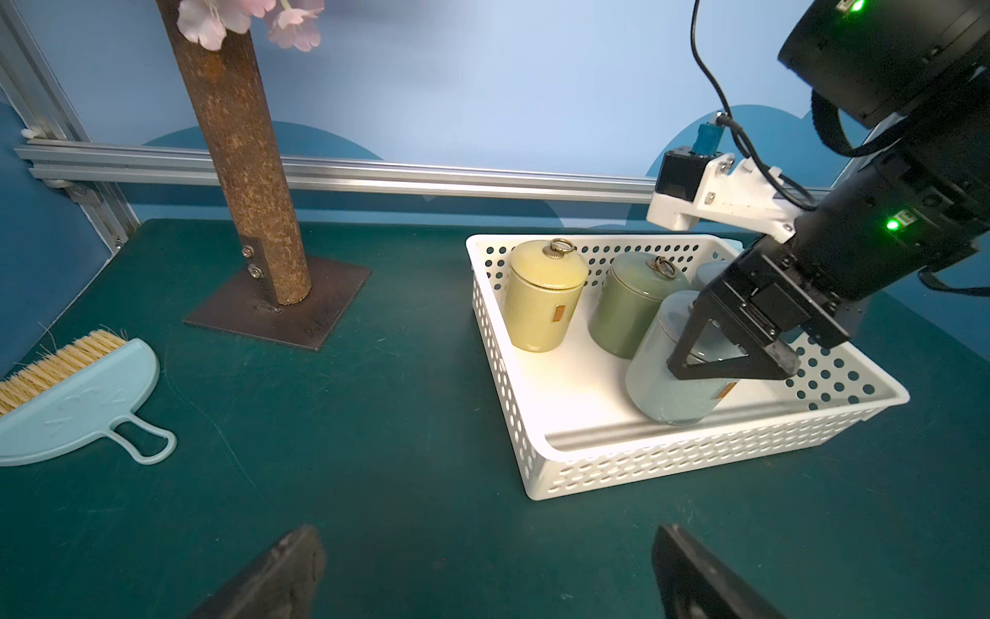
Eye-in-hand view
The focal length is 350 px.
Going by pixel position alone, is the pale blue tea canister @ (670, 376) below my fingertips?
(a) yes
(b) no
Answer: b
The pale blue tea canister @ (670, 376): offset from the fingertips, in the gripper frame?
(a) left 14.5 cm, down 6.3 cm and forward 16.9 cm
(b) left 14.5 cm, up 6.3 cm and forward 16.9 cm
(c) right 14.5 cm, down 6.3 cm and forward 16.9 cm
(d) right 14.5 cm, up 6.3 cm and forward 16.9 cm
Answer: c
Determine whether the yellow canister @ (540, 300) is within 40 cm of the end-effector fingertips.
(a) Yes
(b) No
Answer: a
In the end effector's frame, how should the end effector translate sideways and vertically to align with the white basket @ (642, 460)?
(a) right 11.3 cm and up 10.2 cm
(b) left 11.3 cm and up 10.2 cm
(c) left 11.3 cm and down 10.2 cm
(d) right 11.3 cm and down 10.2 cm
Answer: d
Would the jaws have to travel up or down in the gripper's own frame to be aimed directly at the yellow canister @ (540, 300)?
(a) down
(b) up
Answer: a
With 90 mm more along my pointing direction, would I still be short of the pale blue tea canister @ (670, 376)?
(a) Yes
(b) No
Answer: a
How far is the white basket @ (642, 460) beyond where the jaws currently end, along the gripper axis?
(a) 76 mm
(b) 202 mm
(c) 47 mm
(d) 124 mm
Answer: d
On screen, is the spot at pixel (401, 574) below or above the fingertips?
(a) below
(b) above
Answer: a
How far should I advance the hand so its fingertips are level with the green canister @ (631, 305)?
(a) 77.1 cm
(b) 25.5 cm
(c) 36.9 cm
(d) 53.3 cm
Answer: b
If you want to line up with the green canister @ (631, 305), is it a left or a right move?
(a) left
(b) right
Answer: b
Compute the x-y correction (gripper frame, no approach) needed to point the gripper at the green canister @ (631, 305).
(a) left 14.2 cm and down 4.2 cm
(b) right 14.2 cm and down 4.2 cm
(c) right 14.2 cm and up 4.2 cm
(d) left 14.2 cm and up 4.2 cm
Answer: b
